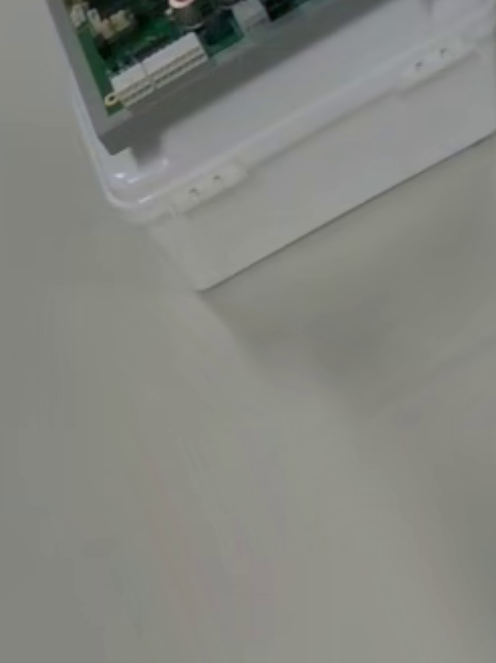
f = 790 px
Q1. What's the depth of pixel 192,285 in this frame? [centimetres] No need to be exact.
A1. Approximately 53 centimetres.

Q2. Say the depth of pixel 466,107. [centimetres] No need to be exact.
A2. 49 centimetres.

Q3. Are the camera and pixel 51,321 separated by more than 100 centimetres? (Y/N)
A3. N

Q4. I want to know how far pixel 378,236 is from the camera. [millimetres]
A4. Somewhere near 524 millimetres.

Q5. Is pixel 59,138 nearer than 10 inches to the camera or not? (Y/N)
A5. N

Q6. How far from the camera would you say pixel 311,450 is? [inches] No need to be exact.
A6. 18 inches or so.

